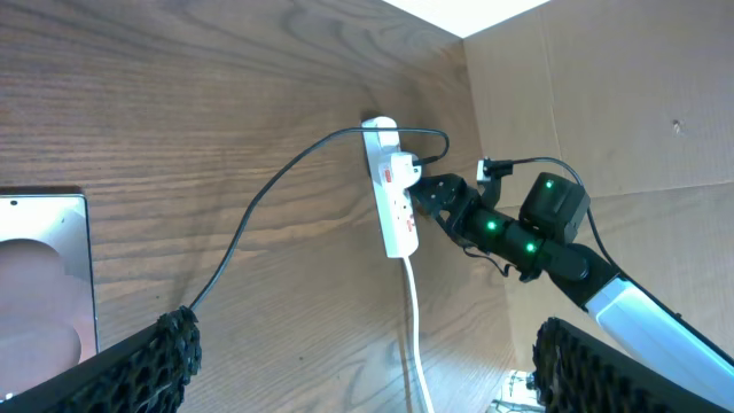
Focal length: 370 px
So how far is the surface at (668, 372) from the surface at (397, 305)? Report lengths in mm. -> 320 millimetres.
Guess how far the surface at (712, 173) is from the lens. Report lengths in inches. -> 25.3 inches.
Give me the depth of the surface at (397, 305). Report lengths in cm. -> 56.0 centimetres.
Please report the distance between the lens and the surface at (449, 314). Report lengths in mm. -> 680 millimetres.
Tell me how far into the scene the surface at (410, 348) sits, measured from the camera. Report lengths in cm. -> 57.5 centimetres.
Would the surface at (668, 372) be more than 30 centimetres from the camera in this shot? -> Yes.
